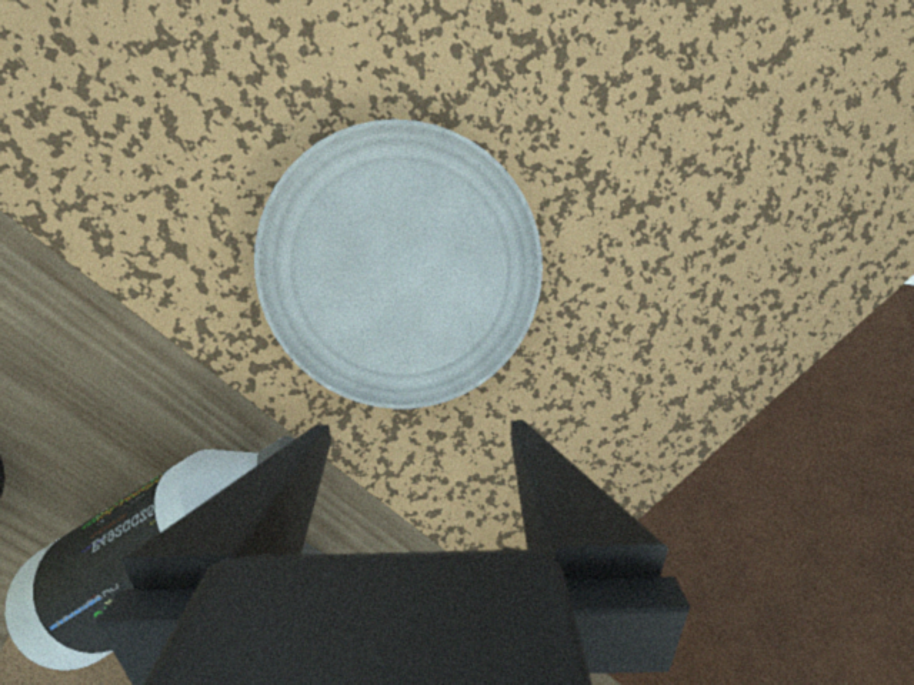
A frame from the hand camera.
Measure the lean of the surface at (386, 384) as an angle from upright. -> 68°
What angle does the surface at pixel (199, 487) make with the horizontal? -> 57°
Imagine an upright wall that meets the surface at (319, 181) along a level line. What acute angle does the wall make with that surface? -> 70°
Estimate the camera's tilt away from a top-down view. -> 14°
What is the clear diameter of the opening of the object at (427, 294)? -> 15.0 centimetres
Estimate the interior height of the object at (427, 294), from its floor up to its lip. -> 1.0 centimetres
